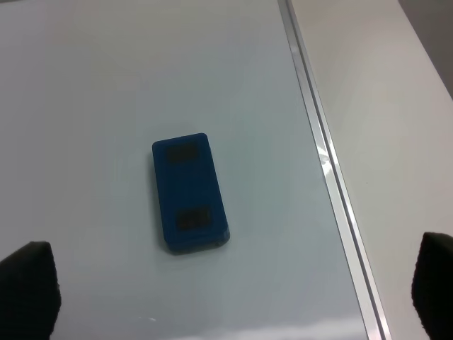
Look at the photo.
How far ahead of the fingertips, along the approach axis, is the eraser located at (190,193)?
The eraser located at (190,193) is 250 millimetres ahead.
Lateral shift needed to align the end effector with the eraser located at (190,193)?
From here, 35 millimetres to the left.
